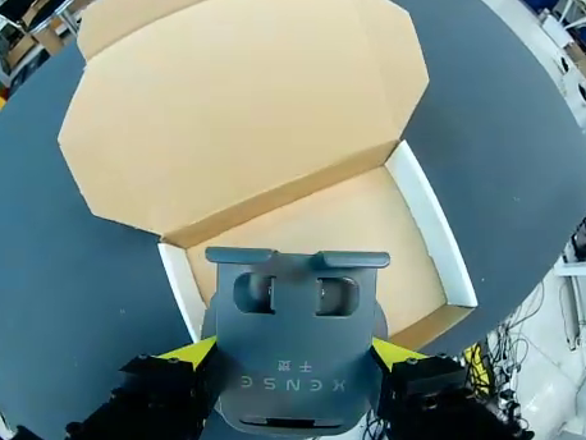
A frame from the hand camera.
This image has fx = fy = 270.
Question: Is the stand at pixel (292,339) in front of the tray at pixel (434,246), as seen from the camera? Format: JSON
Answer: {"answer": true}

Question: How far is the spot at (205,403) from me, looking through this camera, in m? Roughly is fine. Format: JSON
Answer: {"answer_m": 0.07}

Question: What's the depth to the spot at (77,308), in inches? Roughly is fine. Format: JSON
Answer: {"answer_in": 8}

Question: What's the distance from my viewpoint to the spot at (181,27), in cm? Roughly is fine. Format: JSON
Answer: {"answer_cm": 12}

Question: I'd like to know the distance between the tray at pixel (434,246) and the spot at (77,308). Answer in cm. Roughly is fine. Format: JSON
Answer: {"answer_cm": 34}

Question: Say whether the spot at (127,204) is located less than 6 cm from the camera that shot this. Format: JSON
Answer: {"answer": false}

